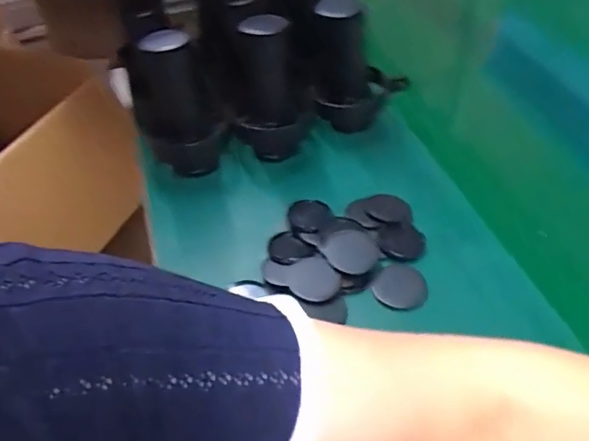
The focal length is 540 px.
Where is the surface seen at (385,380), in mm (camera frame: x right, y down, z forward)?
(45, 79, 269)

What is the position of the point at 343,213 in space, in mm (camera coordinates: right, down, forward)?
(54, -8, 592)

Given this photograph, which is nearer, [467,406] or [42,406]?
[42,406]

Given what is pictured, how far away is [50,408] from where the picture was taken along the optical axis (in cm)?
17.1

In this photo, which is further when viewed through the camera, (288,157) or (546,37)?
(546,37)

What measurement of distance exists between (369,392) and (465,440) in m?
0.06

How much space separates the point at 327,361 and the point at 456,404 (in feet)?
0.23

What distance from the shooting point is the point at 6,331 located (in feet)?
0.56

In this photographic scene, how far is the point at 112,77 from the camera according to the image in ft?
2.86

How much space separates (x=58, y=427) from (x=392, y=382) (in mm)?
158

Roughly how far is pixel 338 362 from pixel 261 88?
62.8 cm

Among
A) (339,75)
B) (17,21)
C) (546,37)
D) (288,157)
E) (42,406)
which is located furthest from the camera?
(17,21)

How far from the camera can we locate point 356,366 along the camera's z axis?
0.27 meters

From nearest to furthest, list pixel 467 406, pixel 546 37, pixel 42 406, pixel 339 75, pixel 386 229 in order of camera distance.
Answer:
1. pixel 42 406
2. pixel 467 406
3. pixel 386 229
4. pixel 339 75
5. pixel 546 37

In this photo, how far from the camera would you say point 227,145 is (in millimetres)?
634

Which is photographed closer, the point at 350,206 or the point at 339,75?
the point at 350,206

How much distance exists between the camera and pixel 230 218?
2.170 feet

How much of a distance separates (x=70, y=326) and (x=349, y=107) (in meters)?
0.53

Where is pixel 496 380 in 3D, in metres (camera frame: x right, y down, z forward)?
(0.104, 0.083, 0.280)

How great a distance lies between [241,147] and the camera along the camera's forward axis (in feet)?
2.15

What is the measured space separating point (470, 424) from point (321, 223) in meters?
0.34

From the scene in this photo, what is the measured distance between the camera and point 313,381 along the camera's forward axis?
24.7 cm

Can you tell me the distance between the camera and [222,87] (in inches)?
32.49
